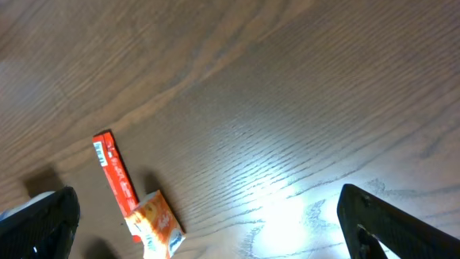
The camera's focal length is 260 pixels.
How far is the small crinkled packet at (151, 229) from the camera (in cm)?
32.3
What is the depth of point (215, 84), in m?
0.284
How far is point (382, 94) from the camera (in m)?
0.240
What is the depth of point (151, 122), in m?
0.318
